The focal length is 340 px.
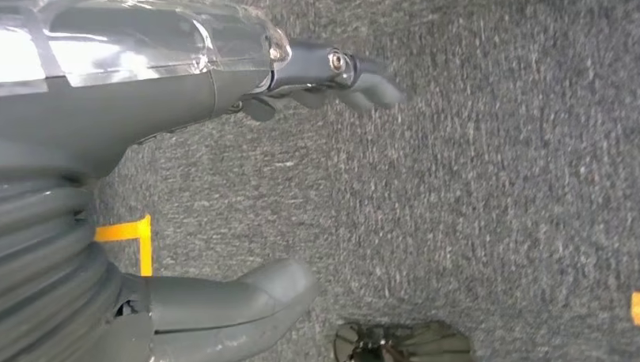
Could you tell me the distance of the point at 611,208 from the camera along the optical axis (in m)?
0.352

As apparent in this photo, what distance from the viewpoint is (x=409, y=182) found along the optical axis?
1.481 ft

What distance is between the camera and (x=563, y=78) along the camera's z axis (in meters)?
0.389

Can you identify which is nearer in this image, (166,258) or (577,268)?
(577,268)

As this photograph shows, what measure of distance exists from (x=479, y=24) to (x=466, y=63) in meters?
0.055

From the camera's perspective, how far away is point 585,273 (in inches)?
13.93

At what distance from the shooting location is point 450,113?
1.447 feet

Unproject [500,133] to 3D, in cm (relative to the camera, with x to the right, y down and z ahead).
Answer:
(21.9, -5.8, 41.1)

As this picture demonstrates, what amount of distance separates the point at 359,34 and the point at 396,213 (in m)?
0.279

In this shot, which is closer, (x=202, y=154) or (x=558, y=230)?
(x=558, y=230)

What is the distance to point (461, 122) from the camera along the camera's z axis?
0.434 m

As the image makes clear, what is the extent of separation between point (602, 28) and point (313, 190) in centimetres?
40.2

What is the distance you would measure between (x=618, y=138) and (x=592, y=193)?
6.4cm

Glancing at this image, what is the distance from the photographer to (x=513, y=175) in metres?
0.398

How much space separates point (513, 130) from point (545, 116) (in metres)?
0.036

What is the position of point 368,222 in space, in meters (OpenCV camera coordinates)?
(0.066, 0.057, 0.468)

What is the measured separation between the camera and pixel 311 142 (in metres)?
0.528

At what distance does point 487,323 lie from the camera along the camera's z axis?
0.386 meters

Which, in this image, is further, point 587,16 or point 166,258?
point 166,258

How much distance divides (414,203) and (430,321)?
145mm

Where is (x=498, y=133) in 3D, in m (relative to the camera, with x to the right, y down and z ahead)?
(0.217, -0.057, 0.412)
